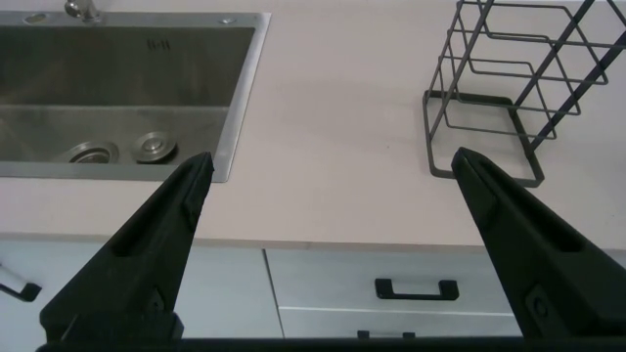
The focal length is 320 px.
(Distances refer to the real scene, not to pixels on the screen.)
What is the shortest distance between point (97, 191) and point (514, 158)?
45.2cm

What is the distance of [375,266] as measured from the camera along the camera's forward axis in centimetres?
35.1

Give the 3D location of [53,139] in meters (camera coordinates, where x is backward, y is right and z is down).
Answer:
(-0.610, -0.502, -0.083)

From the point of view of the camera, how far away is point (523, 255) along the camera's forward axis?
0.09 metres

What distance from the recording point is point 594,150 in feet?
1.23

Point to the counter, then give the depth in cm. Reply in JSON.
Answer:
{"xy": [333, 88], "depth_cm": 44.4}

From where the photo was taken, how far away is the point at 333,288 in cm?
40.4

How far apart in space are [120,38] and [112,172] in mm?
378

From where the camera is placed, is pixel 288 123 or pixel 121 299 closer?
pixel 121 299

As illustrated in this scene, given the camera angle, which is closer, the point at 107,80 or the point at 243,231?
the point at 243,231

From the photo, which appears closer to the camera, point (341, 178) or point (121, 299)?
point (121, 299)

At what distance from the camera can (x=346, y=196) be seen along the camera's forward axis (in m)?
0.32

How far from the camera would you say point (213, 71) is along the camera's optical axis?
0.62 m

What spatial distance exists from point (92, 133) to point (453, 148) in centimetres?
64.8

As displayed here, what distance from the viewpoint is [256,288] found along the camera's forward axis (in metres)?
0.41

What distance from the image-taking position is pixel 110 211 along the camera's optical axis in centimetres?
31.0

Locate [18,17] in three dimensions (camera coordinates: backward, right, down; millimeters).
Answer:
(-597, -556, -311)

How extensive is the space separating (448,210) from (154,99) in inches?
24.04
